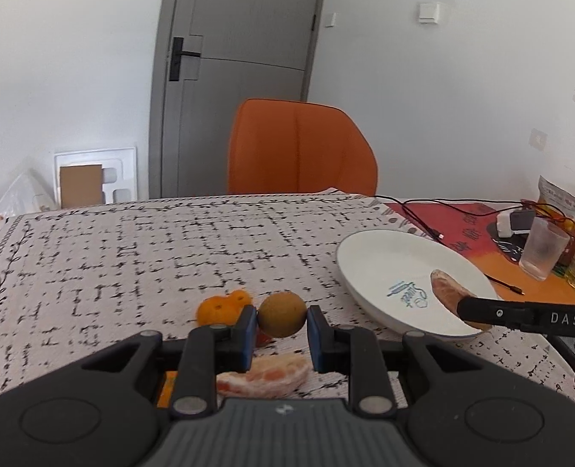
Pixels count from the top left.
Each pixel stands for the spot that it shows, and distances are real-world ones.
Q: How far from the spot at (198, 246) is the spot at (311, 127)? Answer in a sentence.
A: They're about 0.624 m apart.
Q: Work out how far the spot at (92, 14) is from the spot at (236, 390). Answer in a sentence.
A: That's roughly 1.718 m.
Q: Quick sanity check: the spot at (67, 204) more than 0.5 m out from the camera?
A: Yes
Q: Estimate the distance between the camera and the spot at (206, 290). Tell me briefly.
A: Looks like 0.310 m.
